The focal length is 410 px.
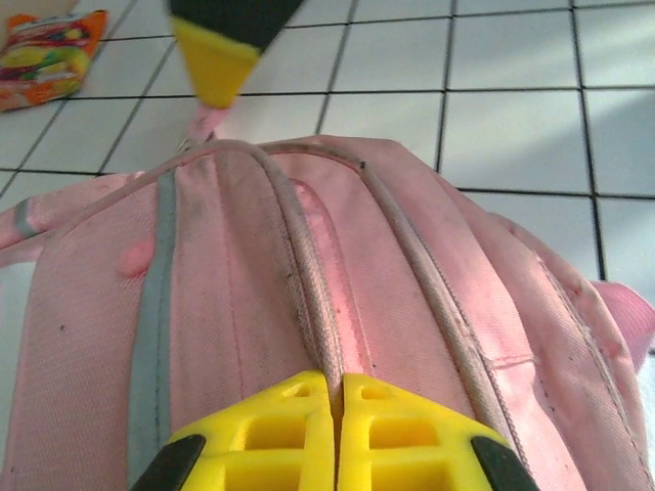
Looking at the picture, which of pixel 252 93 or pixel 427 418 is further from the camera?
pixel 252 93

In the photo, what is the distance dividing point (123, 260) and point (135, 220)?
1.8cm

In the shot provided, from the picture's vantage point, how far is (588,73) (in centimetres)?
31.0

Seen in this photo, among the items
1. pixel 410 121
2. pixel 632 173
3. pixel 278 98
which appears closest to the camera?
pixel 632 173

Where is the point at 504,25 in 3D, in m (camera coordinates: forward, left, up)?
(0.357, -0.159, 0.198)

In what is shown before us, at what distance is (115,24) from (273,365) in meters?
0.555

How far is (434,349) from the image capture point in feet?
0.369

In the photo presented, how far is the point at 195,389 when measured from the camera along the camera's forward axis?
126 millimetres

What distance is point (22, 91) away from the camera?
0.425 metres

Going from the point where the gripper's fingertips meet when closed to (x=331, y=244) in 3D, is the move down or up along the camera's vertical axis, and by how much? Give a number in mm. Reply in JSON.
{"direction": "up", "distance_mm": 35}

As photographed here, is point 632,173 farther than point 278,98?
No

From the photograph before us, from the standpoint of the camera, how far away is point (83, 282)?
0.533 ft

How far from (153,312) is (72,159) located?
326 mm

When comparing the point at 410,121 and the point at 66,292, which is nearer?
the point at 66,292

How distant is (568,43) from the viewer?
1.084ft

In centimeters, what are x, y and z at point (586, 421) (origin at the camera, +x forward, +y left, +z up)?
(11.8, -7.7, -5.1)

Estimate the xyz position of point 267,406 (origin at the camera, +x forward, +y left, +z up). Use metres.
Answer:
(0.074, 0.011, -0.029)

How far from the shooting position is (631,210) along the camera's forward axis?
0.822 feet

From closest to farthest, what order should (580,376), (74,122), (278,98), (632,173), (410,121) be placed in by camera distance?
(580,376) < (632,173) < (410,121) < (278,98) < (74,122)

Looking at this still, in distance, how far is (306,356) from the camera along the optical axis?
0.362 feet

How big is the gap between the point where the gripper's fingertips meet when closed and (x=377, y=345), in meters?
0.026

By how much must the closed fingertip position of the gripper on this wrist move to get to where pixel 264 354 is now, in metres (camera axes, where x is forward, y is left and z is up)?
(0.026, 0.019, 0.003)

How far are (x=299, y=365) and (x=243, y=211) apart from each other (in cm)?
6.0

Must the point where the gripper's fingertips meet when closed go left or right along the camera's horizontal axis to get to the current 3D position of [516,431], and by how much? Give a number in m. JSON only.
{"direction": "right", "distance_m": 0.050}

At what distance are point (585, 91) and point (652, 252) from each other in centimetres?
13.8

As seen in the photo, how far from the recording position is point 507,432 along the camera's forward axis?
0.335 feet

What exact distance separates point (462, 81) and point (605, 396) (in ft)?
0.929
